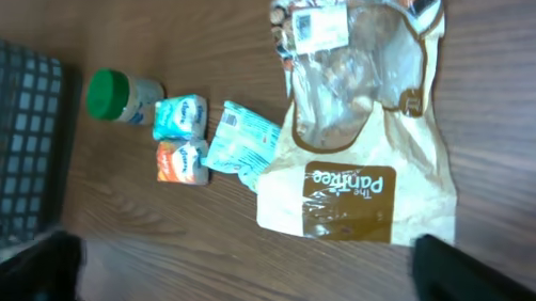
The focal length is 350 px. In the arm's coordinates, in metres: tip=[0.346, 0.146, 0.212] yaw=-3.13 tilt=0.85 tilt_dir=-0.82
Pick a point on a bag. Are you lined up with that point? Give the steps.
Bag: pixel (358, 103)
Spot straight below the gripper: (421, 206)
Gap right in the image ≈ -0.042 m
Gap up in the image ≈ 0.081 m
Image right, in the arm's axes = (cos(yaw), sin(yaw)) = (cos(-3.13), sin(-3.13)) = (-1.000, -0.012)
Image up, in the arm's axes = (-sin(yaw), cos(yaw)) = (0.012, -1.000)
Move = gap right × image right + gap up × image up = -0.042 × (-1.000, -0.012) + 0.081 × (0.012, -1.000) = (0.043, -0.080) m
New position = tip + move = (0.346, 0.146) + (0.043, -0.080) = (0.389, 0.066) m
Distance to move = √(0.043² + (-0.080)²) = 0.091 m
Lined up (within 0.02 m)? 0.091 ≥ 0.02, so no
